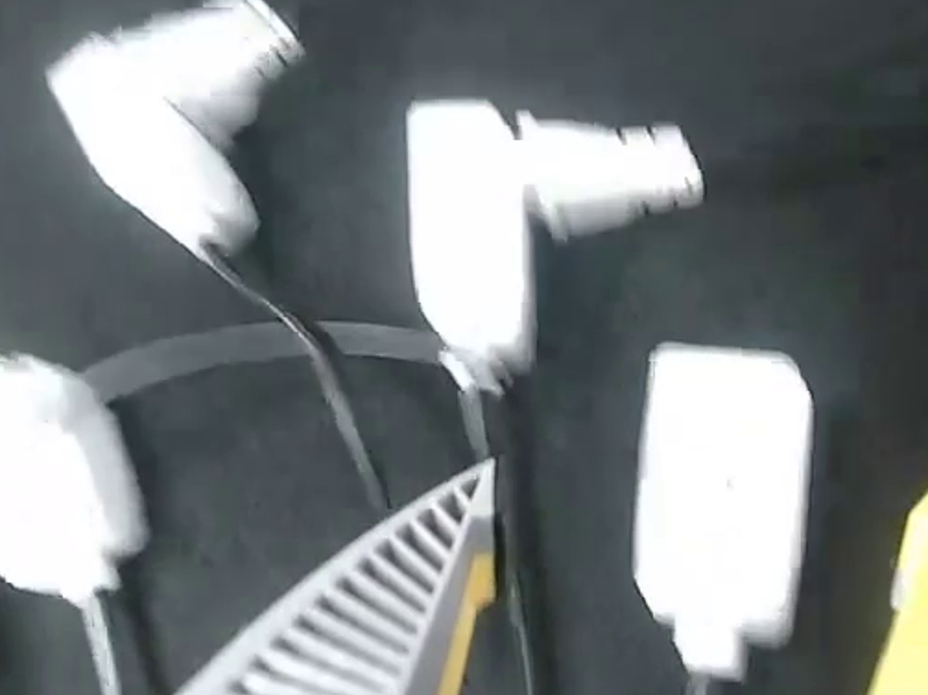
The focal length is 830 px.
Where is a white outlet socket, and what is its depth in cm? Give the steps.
Pixel: (722, 472)
Edge pixels: (707, 678), (734, 349)
Apparent size = sqrt((734 - 707)**2 + (678 - 349)**2) = 330 px
Physical size ~ 6.7 cm
Depth = focal length * physical size / apparent size = 830 * 6.7 / 330 = 16.9 cm
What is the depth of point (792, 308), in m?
0.193
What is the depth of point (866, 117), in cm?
20.4
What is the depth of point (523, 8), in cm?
24.1
